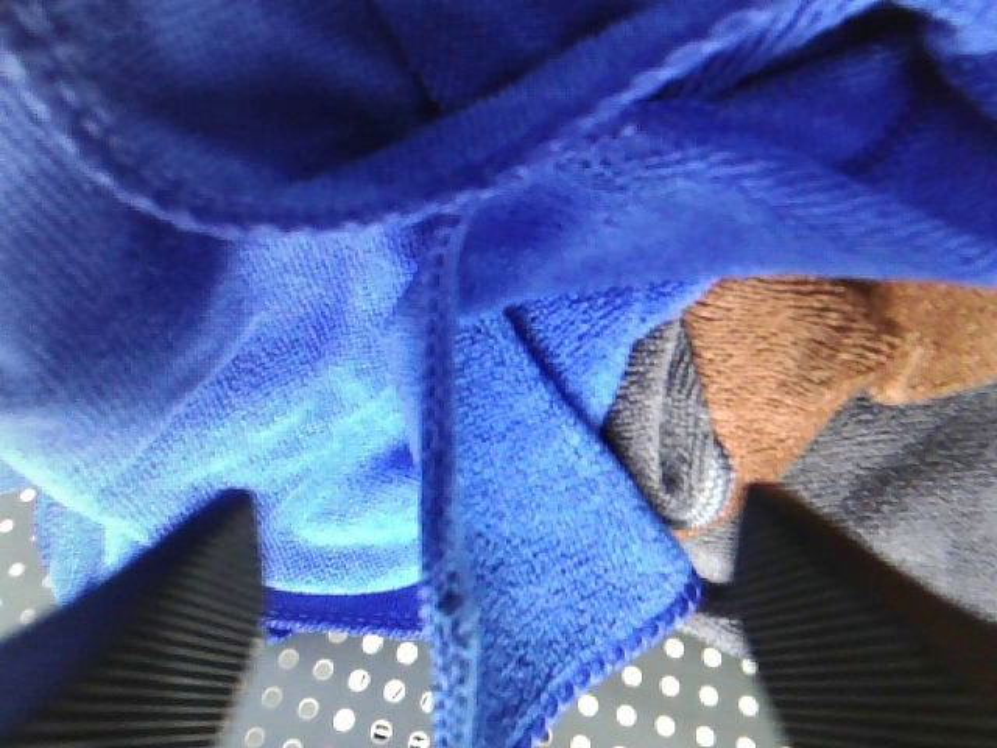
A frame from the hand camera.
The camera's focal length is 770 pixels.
Operator: need to line up on the grey cloth located at column 670, row 419, how much each way
Robot: right 3.5 centimetres; up 0.4 centimetres
Operator: How far forward is the brown cloth located at column 841, row 351, measured from the fingertips along where the gripper points?
Robot: 1.9 centimetres
Operator: Fingertips to the towel located at column 312, row 391, what's the distance?
Robot: 5.7 centimetres
Operator: Gripper needs to go left or right to reach the brown cloth located at column 841, row 351?
Robot: right
Operator: Let me know the depth of the grey cloth located at column 670, row 419.
Robot: 15.2 centimetres
